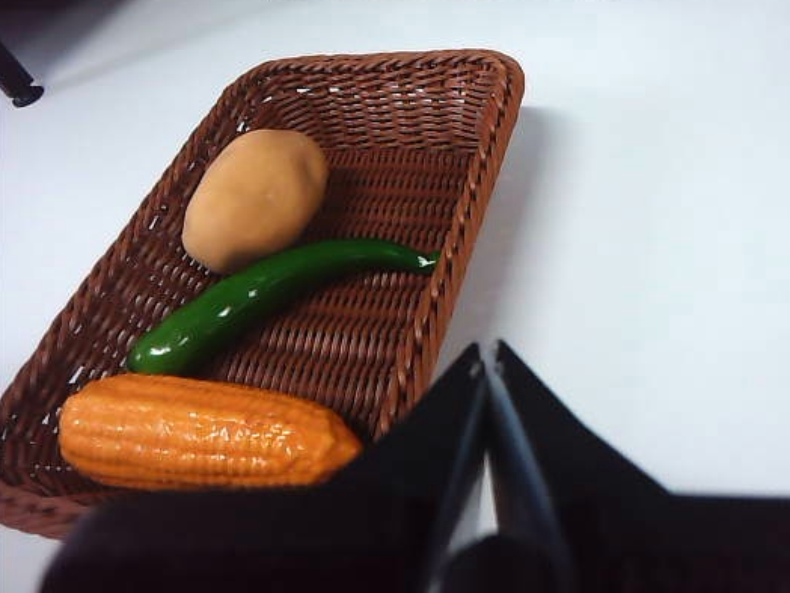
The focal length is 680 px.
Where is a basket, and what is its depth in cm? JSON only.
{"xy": [474, 178], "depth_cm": 33.0}
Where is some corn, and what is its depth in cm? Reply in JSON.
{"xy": [198, 432], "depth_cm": 27.6}
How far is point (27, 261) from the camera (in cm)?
46.6
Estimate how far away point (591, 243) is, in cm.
37.4
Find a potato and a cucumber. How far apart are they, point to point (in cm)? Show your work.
Potato: pixel (254, 195), depth ≈ 34.4 cm
Cucumber: pixel (258, 299), depth ≈ 34.2 cm
Difference across the image ≈ 5.3 cm
Depth difference = 34.4 - 34.2 = 0.2 cm
Distance = √(difference across the image² + depth difference²) = √(5.3² + 0.2²) = 5.3 cm
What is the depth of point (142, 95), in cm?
58.9
